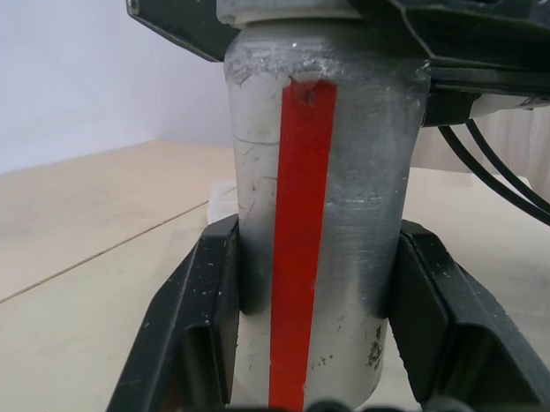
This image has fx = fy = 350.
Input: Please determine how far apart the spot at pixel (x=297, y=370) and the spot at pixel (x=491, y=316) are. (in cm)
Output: Roughly 4.6 centimeters in a straight line.
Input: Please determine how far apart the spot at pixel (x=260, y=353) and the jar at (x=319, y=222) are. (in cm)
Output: Roughly 4.4 centimeters in a straight line.
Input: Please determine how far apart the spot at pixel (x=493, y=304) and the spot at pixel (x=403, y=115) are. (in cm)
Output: Roughly 3.9 centimeters in a straight line.
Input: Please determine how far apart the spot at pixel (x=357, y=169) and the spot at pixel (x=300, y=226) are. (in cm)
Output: Roughly 1.6 centimeters in a straight line.
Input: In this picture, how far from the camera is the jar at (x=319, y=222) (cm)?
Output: About 6.9 centimeters from the camera.
